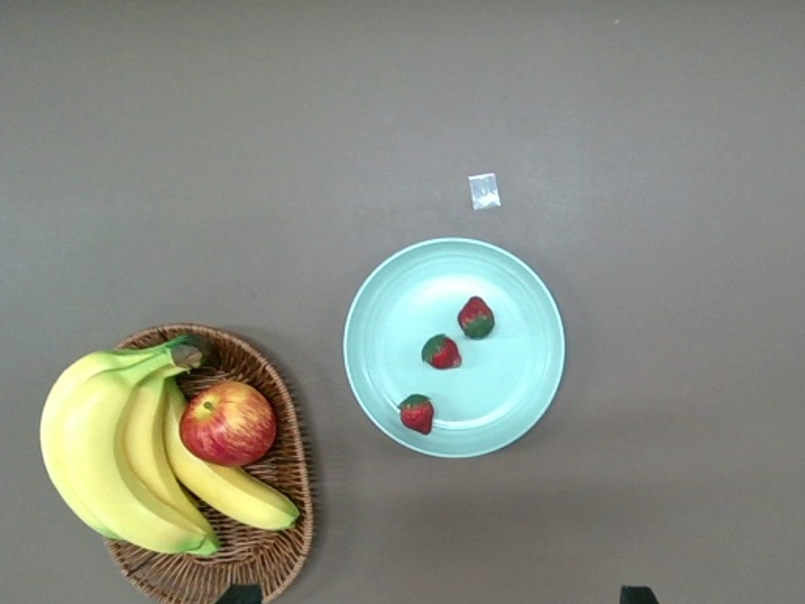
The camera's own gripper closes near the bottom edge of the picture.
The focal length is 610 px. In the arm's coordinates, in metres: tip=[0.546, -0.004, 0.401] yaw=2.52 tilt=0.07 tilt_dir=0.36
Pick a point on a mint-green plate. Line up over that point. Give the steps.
Mint-green plate: pixel (487, 401)
Spot straight below the gripper: (487, 374)
Gap right in the picture ≈ 0.000 m
Gap up in the picture ≈ -0.026 m
Picture right, in the arm's axes = (cos(yaw), sin(yaw)) = (cos(2.52), sin(2.52)) = (-0.813, 0.582)
Picture up, in the arm's axes = (-sin(yaw), cos(yaw)) = (-0.582, -0.813)
Move = gap right × picture right + gap up × picture up = 0.000 × (-0.813, 0.582) + (-0.026) × (-0.582, -0.813) = (0.015, 0.021) m
Goal = tip + move = (0.546, -0.004) + (0.015, 0.021) = (0.561, 0.017) m
Length of the move = √(0.015² + 0.021²) = 0.026 m
Lined up already (within 0.02 m)? 0.026 ≥ 0.02, so no
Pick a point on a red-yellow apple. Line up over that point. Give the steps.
Red-yellow apple: pixel (228, 422)
Spot straight below the gripper: (487, 374)
Gap right in the picture ≈ -0.217 m
Gap up in the picture ≈ -0.029 m
Picture right, in the arm's axes = (cos(yaw), sin(yaw)) = (cos(2.52), sin(2.52)) = (-0.813, 0.582)
Picture up, in the arm's axes = (-sin(yaw), cos(yaw)) = (-0.582, -0.813)
Move = gap right × picture right + gap up × picture up = -0.217 × (-0.813, 0.582) + (-0.029) × (-0.582, -0.813) = (0.193, -0.103) m
Goal = tip + move = (0.546, -0.004) + (0.193, -0.103) = (0.739, -0.107) m
Length of the move = √(0.193² + (-0.103)²) = 0.219 m
Lined up already (within 0.02 m)? 0.219 ≥ 0.02, so no
